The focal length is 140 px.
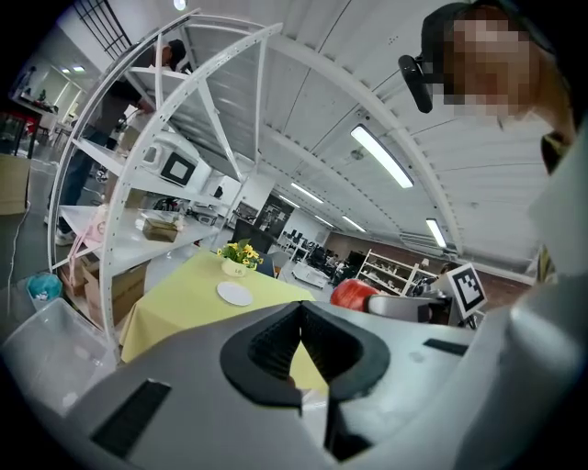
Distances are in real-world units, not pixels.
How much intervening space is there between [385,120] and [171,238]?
2.304m

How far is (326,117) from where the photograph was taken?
1.766 metres

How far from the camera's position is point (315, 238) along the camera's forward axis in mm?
5657

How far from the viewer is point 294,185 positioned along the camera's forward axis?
14.143 ft

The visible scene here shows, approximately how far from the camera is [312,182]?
4.328 meters

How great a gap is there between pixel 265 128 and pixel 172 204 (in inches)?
95.95

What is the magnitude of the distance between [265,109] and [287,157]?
155.3 cm

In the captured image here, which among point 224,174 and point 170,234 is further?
point 224,174

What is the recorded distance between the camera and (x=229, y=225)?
5.311 m

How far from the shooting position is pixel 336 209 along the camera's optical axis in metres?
5.202

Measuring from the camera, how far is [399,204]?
112.67 inches

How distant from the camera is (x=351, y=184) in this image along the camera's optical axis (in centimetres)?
329.2

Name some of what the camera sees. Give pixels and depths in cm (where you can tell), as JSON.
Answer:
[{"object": "plate", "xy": [236, 293], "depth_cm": 53.2}, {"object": "apple", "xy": [354, 295]}]

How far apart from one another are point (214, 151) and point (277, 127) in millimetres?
2076

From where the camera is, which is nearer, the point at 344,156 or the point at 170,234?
the point at 170,234

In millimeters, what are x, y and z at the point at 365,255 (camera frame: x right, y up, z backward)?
(2774, -881, -5237)

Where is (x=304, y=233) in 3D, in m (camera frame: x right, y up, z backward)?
(0.330, 0.011, -5.586)
